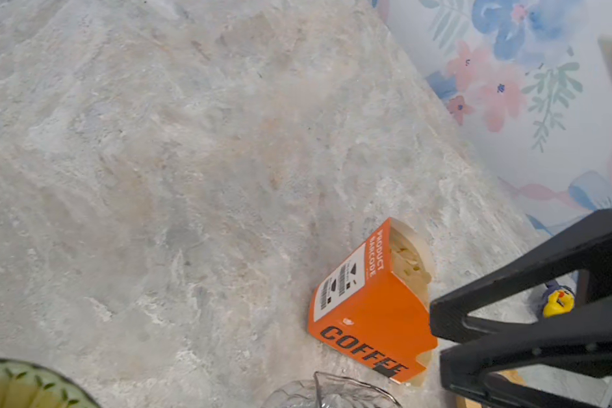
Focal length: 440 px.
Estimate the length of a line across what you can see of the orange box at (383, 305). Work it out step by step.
True size ≈ 12.1 cm
Edge pixels: (355, 359), (420, 238)
Size in the image = √((420 − 355)² + (359 − 238)²) = 137 px
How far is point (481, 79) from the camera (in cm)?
70.5
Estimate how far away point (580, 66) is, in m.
0.602
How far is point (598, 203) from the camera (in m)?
0.644
